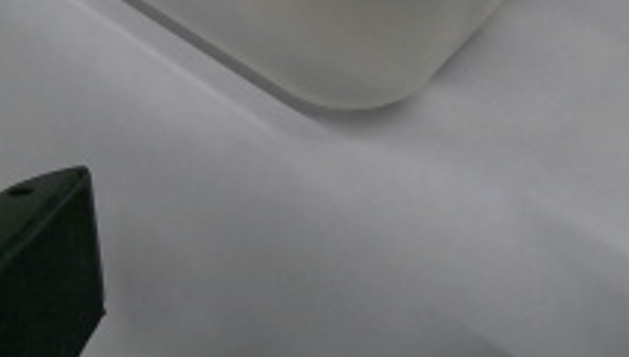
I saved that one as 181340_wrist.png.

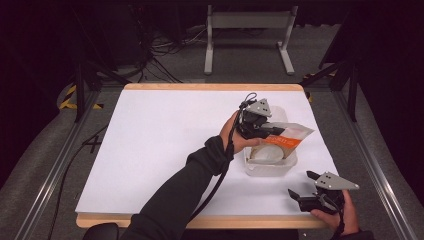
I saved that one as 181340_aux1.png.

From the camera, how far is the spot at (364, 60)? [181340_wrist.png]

Around 12.5 cm.

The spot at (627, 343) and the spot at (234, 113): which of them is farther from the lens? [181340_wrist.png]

The spot at (234, 113).

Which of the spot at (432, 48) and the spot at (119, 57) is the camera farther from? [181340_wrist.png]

The spot at (119, 57).

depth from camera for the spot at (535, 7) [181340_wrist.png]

Around 17.7 cm.

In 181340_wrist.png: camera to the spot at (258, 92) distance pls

Around 15.1 cm.

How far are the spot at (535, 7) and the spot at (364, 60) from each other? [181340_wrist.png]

Around 7.8 cm.

